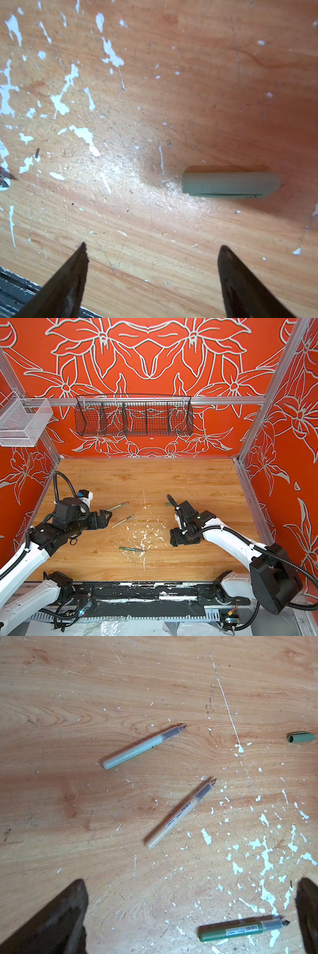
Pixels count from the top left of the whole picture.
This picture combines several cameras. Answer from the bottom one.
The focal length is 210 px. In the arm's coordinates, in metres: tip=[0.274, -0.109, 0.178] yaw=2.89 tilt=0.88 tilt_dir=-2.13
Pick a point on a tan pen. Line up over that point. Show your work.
Tan pen: at (179, 814)
Spot straight below the gripper: (137, 868)
Gap right in the image ~ 0.046 m
Gap up in the image ~ 0.057 m
Image right, in the arm's axes = (cos(yaw), sin(yaw)) = (cos(2.89), sin(2.89)) = (-0.969, 0.249)
Image up, in the arm's axes = (-sin(yaw), cos(yaw)) = (-0.249, -0.969)
Move = gap right * image right + gap up * image up = 0.046 * (-0.969, 0.249) + 0.057 * (-0.249, -0.969) = (-0.059, -0.044) m
Target = tip + move = (0.274, -0.109) + (-0.059, -0.044) = (0.215, -0.153) m
Distance to move = sqrt((-0.059)**2 + (-0.044)**2) = 0.074 m
Lined up already (within 0.02 m)? 0.074 >= 0.02, so no
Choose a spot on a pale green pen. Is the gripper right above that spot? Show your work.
Pale green pen: at (141, 747)
Spot straight below the gripper: (137, 868)
Gap right in the image ~ -0.006 m
Gap up in the image ~ 0.134 m
Image right, in the arm's axes = (cos(yaw), sin(yaw)) = (cos(2.89), sin(2.89)) = (-0.969, 0.249)
Image up, in the arm's axes = (-sin(yaw), cos(yaw)) = (-0.249, -0.969)
Move = gap right * image right + gap up * image up = -0.006 * (-0.969, 0.249) + 0.134 * (-0.249, -0.969) = (-0.028, -0.131) m
Target = tip + move = (0.274, -0.109) + (-0.028, -0.131) = (0.246, -0.240) m
Distance to move = sqrt((-0.028)**2 + (-0.131)**2) = 0.134 m
Lined up (within 0.02 m)? 0.134 >= 0.02, so no
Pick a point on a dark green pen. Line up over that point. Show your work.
Dark green pen: at (242, 929)
Spot straight below the gripper: (137, 868)
Gap right in the image ~ 0.125 m
Gap up in the image ~ -0.065 m
Image right, in the arm's axes = (cos(yaw), sin(yaw)) = (cos(2.89), sin(2.89)) = (-0.969, 0.249)
Image up, in the arm's axes = (-sin(yaw), cos(yaw)) = (-0.249, -0.969)
Move = gap right * image right + gap up * image up = 0.125 * (-0.969, 0.249) + (-0.065) * (-0.249, -0.969) = (-0.105, 0.094) m
Target = tip + move = (0.274, -0.109) + (-0.105, 0.094) = (0.169, -0.015) m
Distance to move = sqrt((-0.105)**2 + 0.094**2) = 0.141 m
Lined up already (within 0.02 m)? 0.141 >= 0.02, so no
